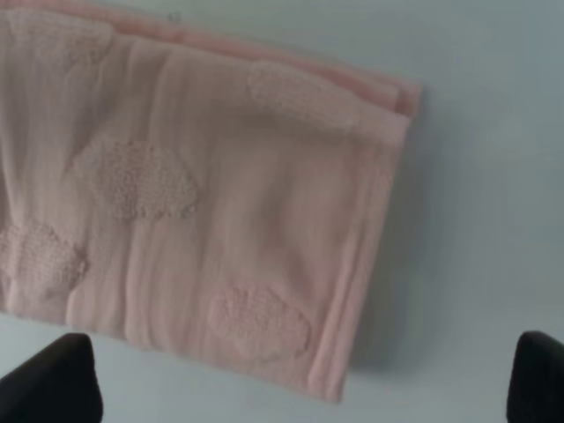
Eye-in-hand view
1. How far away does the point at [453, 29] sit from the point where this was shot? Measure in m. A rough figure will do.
Roughly 0.18 m.
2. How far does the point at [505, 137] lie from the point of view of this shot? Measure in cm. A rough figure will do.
Roughly 19 cm.
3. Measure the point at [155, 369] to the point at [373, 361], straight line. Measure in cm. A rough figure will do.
Straight line: 9 cm.
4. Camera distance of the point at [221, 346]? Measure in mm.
203 mm from the camera.
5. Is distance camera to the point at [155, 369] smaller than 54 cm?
yes
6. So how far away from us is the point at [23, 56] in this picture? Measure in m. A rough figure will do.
The point at [23, 56] sits about 0.20 m away.
